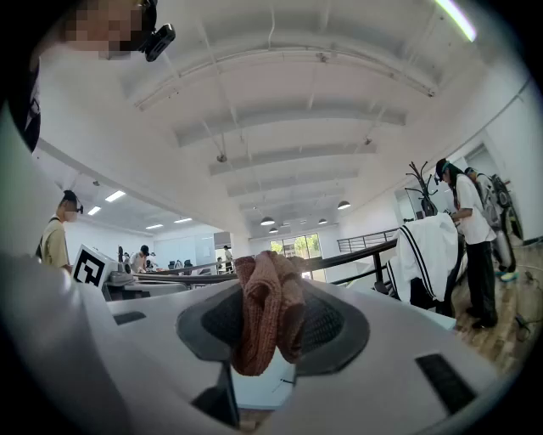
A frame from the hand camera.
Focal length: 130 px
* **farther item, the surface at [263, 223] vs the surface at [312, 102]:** the surface at [263, 223]
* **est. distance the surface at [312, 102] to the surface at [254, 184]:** 10.5ft
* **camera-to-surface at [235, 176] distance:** 12.9ft
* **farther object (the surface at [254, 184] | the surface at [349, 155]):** the surface at [254, 184]
